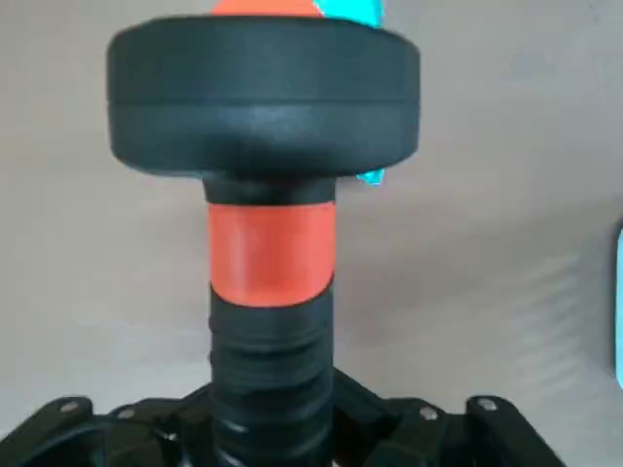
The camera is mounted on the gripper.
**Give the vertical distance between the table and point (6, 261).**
Measured up from the table, point (6, 261) is at 0.0 cm.

